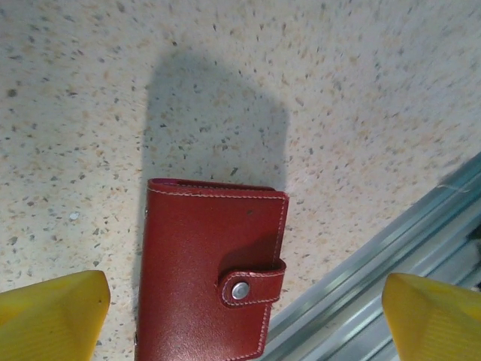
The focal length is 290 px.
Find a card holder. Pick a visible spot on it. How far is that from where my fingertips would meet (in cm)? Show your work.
Where the fingertips would meet: at (244, 287), depth ≈ 9.3 cm
Card holder: at (207, 263), depth ≈ 14.8 cm
Forward = object depth − fingertip depth = 14.8 − 9.3 = 5.5 cm
Right of the fingertips ≈ -1.8 cm
Down from the fingertips ≈ 0.8 cm
Distance = √(forward² + right² + down²) = √(5.5² + (-1.8)² + 0.8²) = 5.8 cm
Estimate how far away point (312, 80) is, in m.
0.166
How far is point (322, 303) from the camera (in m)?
0.199
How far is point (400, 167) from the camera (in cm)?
19.5
